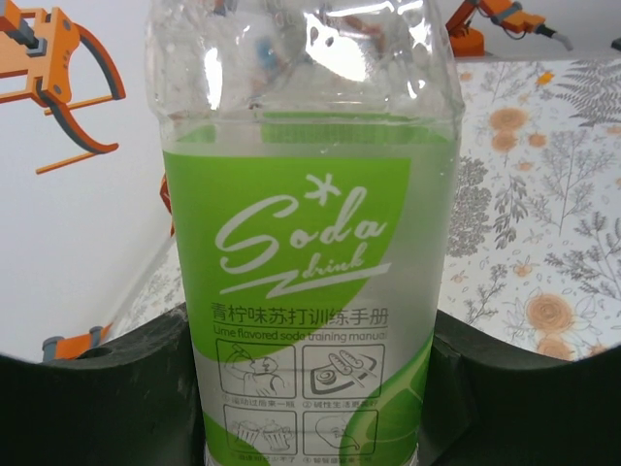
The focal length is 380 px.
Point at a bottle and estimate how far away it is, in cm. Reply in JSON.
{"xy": [309, 114], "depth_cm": 6.4}
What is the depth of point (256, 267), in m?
0.069
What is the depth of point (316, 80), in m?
0.065
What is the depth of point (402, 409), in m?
0.083
